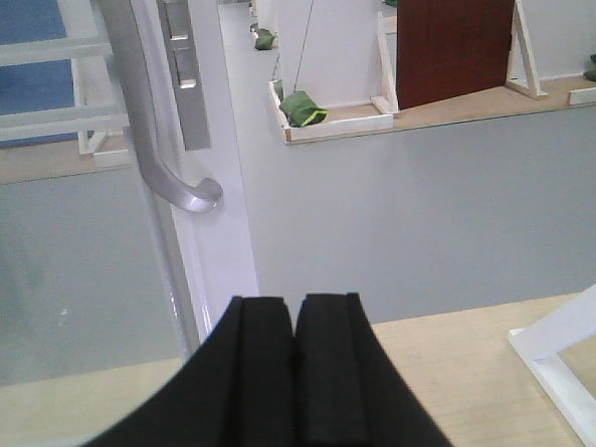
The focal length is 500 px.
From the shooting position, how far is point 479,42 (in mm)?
2983

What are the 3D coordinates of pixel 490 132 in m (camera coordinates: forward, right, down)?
(2.639, 1.025, -0.486)

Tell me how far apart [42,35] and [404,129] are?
8.251 ft

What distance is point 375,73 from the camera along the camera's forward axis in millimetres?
3028

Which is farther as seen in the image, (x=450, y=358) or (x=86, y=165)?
(x=450, y=358)

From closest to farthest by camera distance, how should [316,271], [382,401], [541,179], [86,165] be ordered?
1. [382,401]
2. [86,165]
3. [316,271]
4. [541,179]

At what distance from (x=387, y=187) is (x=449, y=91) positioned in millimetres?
1247

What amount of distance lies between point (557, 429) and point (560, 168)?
1467 millimetres

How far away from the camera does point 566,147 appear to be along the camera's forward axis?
2.40 m

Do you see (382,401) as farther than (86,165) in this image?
No

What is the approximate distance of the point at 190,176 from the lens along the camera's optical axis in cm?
50.7

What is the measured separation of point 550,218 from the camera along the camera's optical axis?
1888 mm

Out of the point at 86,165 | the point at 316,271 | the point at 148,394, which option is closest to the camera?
the point at 86,165

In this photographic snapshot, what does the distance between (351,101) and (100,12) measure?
277.9cm

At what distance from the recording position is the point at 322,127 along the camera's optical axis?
275.7 cm

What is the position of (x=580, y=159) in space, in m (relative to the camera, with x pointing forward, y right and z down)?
(2.280, 1.286, -0.294)

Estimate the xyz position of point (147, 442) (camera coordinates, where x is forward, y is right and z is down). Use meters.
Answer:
(0.068, -0.020, 0.029)

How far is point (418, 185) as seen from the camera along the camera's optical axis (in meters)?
2.19

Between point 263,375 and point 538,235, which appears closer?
point 263,375

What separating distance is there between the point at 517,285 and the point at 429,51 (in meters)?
1.83

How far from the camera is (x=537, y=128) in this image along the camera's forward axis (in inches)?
103.88

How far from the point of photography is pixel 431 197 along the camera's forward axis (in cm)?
208.8

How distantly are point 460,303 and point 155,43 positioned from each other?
128.5 centimetres
